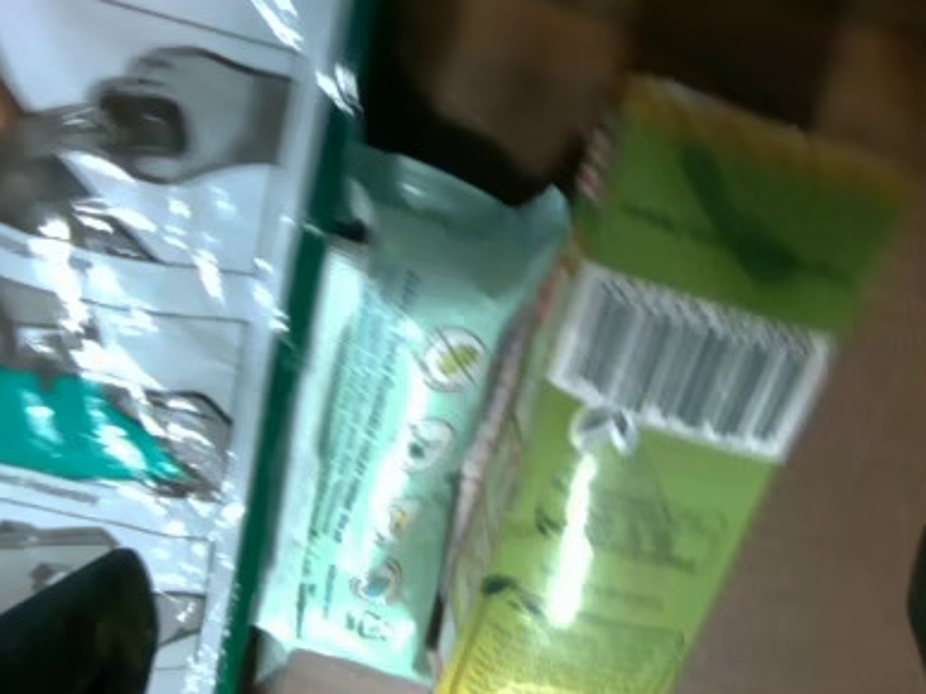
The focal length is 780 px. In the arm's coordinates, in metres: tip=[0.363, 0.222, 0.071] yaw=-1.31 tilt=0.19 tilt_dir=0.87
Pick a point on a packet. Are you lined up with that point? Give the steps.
Packet: at (730, 216)
Going straight down, the gripper lands at: (532, 508)
Offset right in the picture ≈ 0.025 m
Offset up in the picture ≈ 0.045 m
Picture right, in the arm's axes = (cos(yaw), sin(yaw)) = (cos(-1.31), sin(-1.31)) = (0.258, -0.966)
Picture up, in the arm's axes = (-sin(yaw), cos(yaw)) = (0.966, 0.258)
Move = offset right × picture right + offset up × picture up = 0.025 × (0.258, -0.966) + 0.045 × (0.966, 0.258) = (0.050, -0.013) m
Target = tip + move = (0.363, 0.222) + (0.050, -0.013) = (0.413, 0.209) m
Distance to move = √(0.050² + (-0.013)²) = 0.052 m
Lined up (within 0.02 m)? 0.052 ≥ 0.02, so no
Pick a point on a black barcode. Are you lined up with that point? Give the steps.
Black barcode: at (690, 362)
Going straight down, the gripper lands at: (532, 508)
Offset right in the picture ≈ 0.021 m
Offset up in the picture ≈ 0.024 m
Picture right, in the arm's axes = (cos(yaw), sin(yaw)) = (cos(-1.31), sin(-1.31)) = (0.258, -0.966)
Picture up, in the arm's axes = (-sin(yaw), cos(yaw)) = (0.966, 0.258)
Move = offset right × picture right + offset up × picture up = 0.021 × (0.258, -0.966) + 0.024 × (0.966, 0.258) = (0.029, -0.014) m
Target = tip + move = (0.363, 0.222) + (0.029, -0.014) = (0.392, 0.208) m
Distance to move = √(0.029² + (-0.014)²) = 0.032 m
Lined up (within 0.02 m)? 0.032 ≥ 0.02, so no
